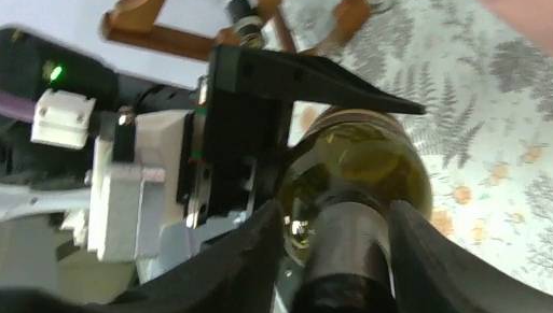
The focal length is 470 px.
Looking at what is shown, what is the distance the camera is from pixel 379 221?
15.5 centimetres

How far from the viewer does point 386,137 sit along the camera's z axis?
19.9cm

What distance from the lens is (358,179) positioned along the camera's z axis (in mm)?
190

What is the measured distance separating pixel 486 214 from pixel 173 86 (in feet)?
0.938

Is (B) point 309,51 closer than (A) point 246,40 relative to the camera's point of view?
No

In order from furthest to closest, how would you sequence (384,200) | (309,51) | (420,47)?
(309,51) → (420,47) → (384,200)

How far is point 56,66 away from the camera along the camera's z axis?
0.241 metres

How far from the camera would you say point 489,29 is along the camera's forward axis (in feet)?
1.337

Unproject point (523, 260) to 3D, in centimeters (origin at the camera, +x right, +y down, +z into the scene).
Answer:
(20.6, 8.8, 36.6)

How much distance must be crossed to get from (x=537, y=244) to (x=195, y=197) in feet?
0.915

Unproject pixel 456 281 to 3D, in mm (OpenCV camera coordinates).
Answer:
(31, 21, 77)

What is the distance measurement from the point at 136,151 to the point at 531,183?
31.6 cm

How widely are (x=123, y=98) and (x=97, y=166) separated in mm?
91

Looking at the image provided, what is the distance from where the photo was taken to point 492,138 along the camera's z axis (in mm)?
399

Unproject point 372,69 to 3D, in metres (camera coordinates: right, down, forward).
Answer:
(0.114, -0.103, 0.539)

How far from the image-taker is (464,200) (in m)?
0.420

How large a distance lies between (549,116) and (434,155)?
120 mm

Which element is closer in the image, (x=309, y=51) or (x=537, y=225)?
(x=537, y=225)

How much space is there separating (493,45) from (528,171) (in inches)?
4.78

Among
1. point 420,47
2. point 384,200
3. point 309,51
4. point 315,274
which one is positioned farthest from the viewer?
point 309,51

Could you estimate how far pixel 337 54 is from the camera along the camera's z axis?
58.0 cm

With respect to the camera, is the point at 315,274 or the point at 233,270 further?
the point at 315,274

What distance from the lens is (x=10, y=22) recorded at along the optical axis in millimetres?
739
